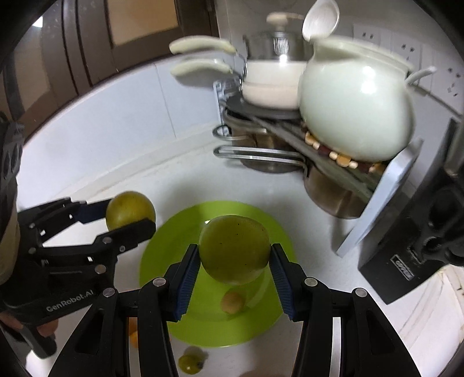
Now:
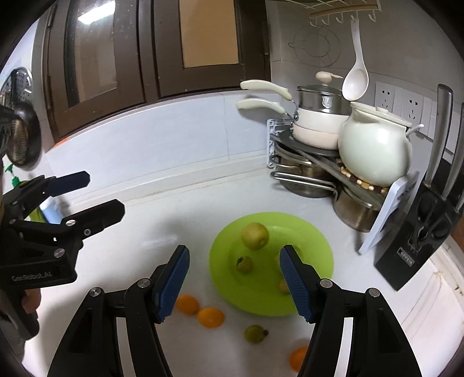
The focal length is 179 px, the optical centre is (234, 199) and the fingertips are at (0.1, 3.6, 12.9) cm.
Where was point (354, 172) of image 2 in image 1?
[325, 141]
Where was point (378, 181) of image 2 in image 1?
[364, 155]
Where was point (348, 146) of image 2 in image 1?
[312, 100]
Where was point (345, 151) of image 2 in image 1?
[308, 109]
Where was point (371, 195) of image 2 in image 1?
[354, 176]
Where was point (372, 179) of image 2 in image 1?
[354, 150]
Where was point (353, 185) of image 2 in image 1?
[323, 160]
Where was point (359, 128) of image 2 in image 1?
[327, 71]
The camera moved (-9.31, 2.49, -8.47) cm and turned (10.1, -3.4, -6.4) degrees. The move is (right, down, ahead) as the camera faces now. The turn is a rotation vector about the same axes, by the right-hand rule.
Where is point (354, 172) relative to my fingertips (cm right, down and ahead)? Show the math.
Same point in image 1: (325, 141)
Lens distortion: too large to triangulate
Depth ≈ 26.2 cm
Right of the camera ≈ 21.1 cm
Down from the camera ≈ -4.6 cm
Offset = (right, down, depth) - fingertips = (21.1, -4.6, 26.2) - (0.1, 3.6, 12.9) = (21.0, -8.2, 13.3) cm
If I closed now, would that point be between the fingertips? no
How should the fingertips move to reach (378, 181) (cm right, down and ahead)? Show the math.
Same point in image 1: (364, 155)
Lens distortion: large, but it mostly cancels out here
Corrected for the turn = (364, 155) rotated by (-10.1, 3.4, 6.4) degrees = (381, 202)
Parallax in y = 202 - 181 = 21 px
Pixels from centre = 202 - 199 = 3 px
Depth = (focal length · move down - pixels from centre · move ahead) / parallax = (179 · 2.49 - 3 · (-8.47)) / 21 = (445.71 - (-25.41)) / 21 = 471.12 / 21 = 22.4 cm
Right of the camera ≈ 23.6 cm
Down from the camera ≈ -2.8 cm
Offset = (right, down, depth) - fingertips = (23.6, -2.8, 22.4) - (0.1, 3.6, 12.9) = (23.5, -6.4, 9.5) cm
If I closed now, would that point be between the fingertips? no
